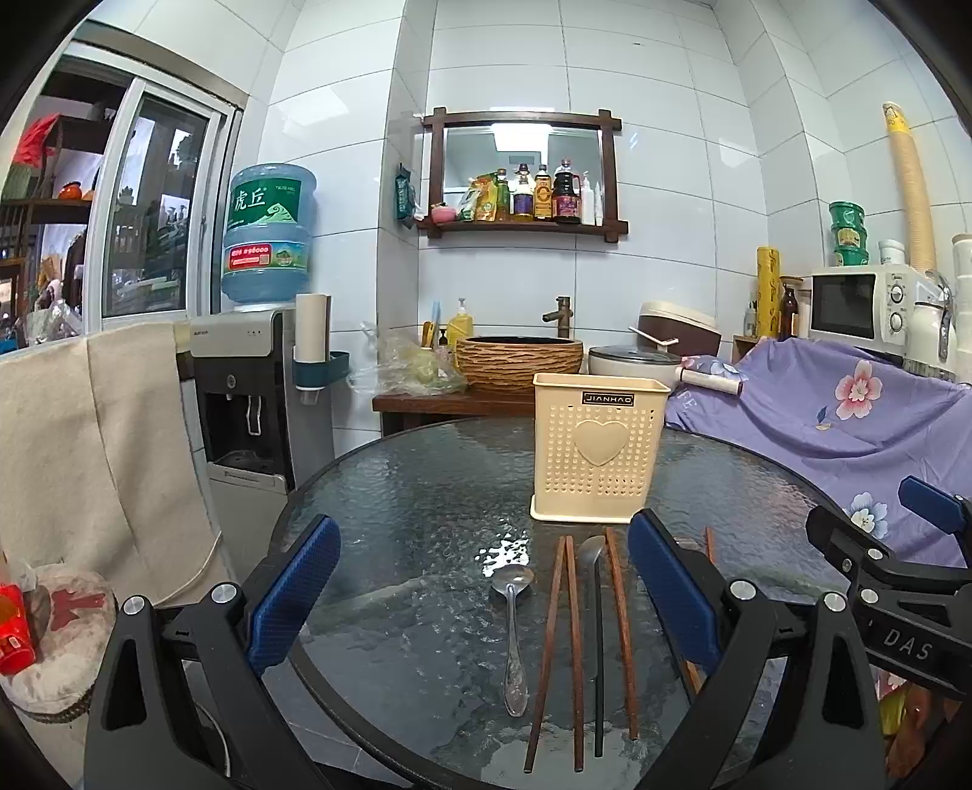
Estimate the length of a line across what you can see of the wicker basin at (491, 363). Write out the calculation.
True span ≈ 35.6 cm
Edge pixels: (457, 361), (580, 365)
Span in pixels = √((580 − 457)² + (365 − 361)²) = 123 px
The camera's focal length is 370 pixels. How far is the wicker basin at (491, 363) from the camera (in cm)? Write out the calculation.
Distance = focal length × true span ÷ span in pixels = 370 × 35.6 ÷ 123 = 107.1 cm
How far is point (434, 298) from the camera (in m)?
1.38
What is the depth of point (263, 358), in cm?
77.1
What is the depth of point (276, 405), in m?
0.81
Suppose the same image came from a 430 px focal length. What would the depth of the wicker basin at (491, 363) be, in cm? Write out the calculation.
Distance = focal length × true span ÷ span in pixels = 430 × 35.6 ÷ 123 = 124.5 cm
